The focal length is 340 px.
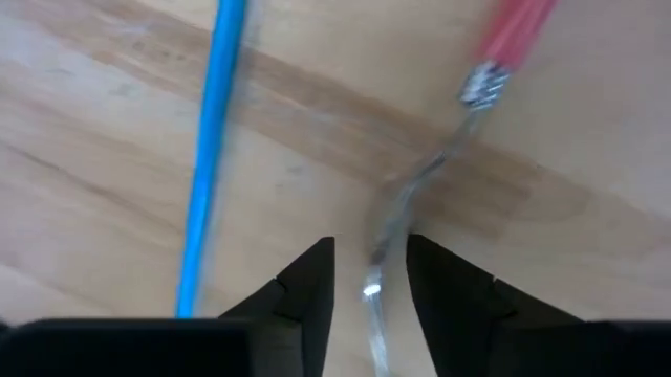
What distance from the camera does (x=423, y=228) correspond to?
0.350ft

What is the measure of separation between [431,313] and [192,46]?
0.102 meters

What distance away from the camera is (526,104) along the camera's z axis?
8.6 centimetres

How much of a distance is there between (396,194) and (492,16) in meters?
0.053

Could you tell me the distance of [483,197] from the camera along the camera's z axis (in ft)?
0.323

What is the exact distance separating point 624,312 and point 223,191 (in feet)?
0.439

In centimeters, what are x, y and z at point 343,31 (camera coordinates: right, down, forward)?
(0.2, -4.2, 9.0)

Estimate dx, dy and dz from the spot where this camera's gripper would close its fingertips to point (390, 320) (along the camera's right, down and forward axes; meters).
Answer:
(0.009, 0.030, 0.015)

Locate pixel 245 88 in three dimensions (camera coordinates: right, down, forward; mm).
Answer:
(-28, -31, 102)

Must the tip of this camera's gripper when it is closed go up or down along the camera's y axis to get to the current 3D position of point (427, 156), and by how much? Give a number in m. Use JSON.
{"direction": "up", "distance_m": 0.028}

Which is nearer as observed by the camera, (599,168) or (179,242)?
(599,168)

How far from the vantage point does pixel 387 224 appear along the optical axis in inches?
4.29

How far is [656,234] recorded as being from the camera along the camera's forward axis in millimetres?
91

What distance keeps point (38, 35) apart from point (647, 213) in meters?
0.194

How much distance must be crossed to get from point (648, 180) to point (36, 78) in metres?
0.194

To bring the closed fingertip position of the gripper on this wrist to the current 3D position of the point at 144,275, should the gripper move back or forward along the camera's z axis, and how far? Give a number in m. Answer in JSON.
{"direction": "forward", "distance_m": 0.037}

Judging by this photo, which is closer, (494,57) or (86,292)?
(494,57)

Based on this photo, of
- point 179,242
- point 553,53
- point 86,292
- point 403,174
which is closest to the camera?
point 553,53

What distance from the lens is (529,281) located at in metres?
0.105

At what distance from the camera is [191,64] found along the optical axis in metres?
0.103

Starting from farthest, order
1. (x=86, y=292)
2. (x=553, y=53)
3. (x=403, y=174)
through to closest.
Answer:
(x=86, y=292) → (x=403, y=174) → (x=553, y=53)

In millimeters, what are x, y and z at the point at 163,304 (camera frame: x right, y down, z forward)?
(-78, 51, 151)

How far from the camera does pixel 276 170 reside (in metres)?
0.111

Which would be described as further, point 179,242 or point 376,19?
point 179,242

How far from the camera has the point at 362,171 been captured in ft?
0.341

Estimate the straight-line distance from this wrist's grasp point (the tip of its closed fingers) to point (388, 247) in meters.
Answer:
0.007
